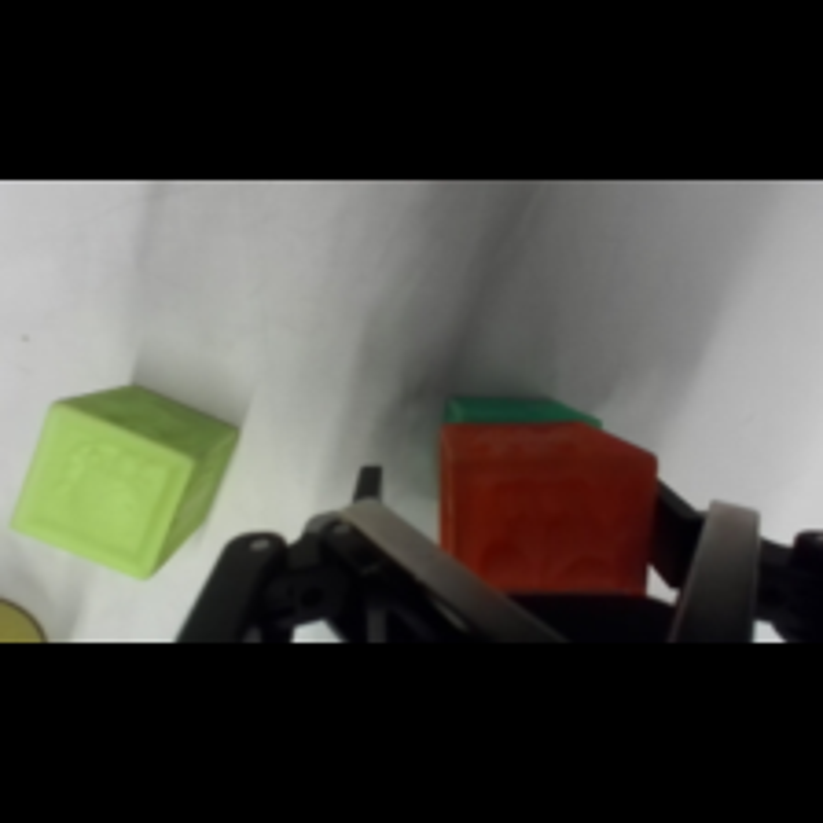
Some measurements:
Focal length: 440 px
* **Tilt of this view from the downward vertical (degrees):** 10
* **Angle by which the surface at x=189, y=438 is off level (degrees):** 88
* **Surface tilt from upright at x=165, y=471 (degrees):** 90
